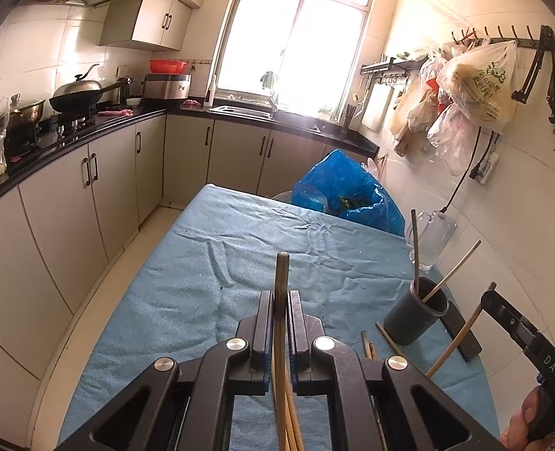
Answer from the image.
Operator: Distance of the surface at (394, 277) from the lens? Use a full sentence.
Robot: The photo places the surface at (394, 277) at a depth of 48.1 cm.
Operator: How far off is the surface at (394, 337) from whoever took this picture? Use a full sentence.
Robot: Looking through the camera, the surface at (394, 337) is about 32.8 cm away.
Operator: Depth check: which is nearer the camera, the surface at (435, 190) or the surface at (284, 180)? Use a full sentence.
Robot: Of the surface at (435, 190) and the surface at (284, 180), the one in front from the camera's view is the surface at (435, 190).
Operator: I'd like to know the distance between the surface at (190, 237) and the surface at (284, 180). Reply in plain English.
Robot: Straight-line distance, the surface at (190, 237) to the surface at (284, 180): 119.9 cm.
